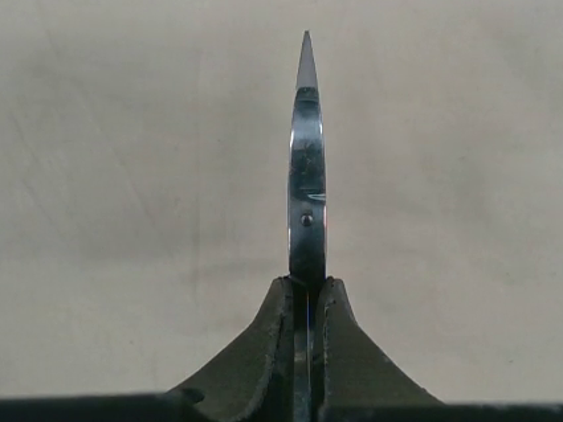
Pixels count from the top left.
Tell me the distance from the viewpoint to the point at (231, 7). approximately 0.181 metres
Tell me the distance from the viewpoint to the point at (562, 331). approximately 0.223 metres
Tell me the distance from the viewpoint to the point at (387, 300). approximately 0.220 metres
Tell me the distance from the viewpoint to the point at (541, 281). approximately 0.215 metres
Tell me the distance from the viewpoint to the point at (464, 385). approximately 0.235 metres
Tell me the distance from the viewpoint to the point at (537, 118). approximately 0.190 metres
